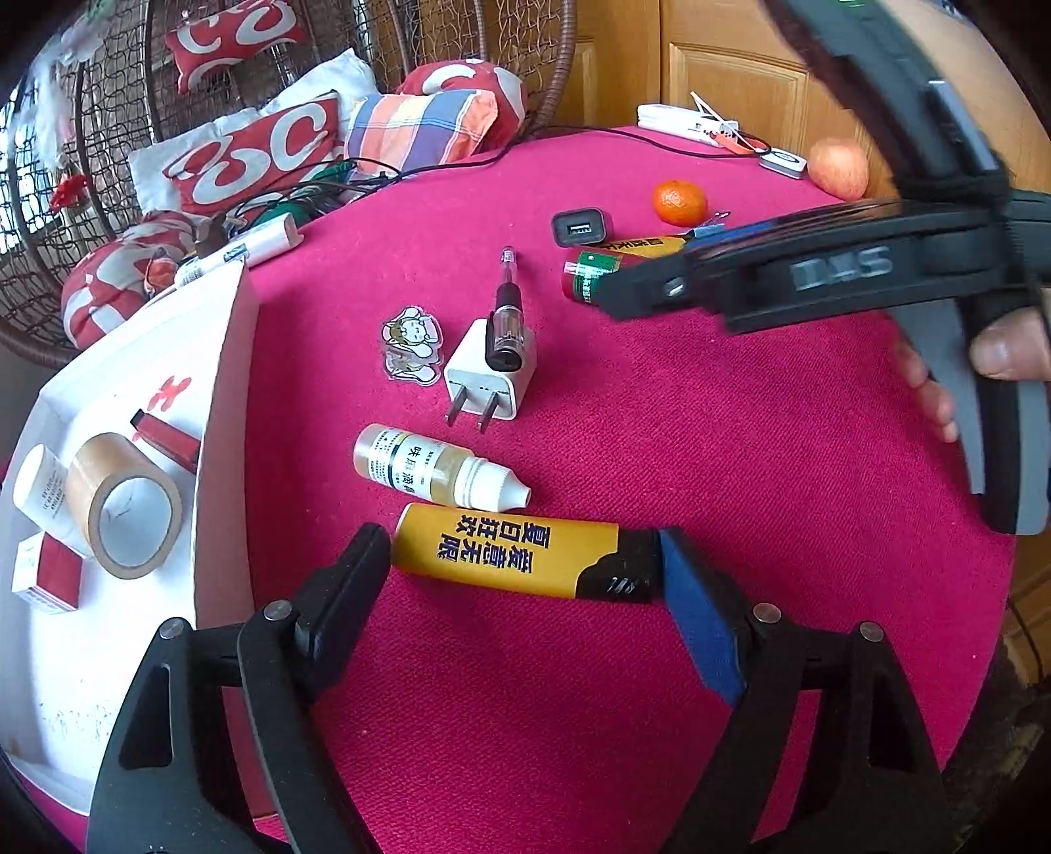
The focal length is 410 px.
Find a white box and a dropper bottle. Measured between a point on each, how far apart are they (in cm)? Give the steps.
White box: pixel (223, 426), depth ≈ 12.9 cm
Dropper bottle: pixel (440, 470), depth ≈ 12.1 cm
Gap in the image plane ≈ 9.5 cm
Depth gap = 12.9 − 12.1 = 0.8 cm
Straight-line distance = √(gap in the image plane² + depth gap²) = √(9.5² + 0.8²) = 9.5 cm
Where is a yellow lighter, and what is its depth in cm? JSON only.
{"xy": [506, 560], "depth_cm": 10.8}
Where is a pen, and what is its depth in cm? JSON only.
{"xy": [506, 316], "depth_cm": 13.1}
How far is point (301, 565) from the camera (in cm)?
12.1
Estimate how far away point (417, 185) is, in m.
0.35
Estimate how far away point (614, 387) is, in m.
0.16
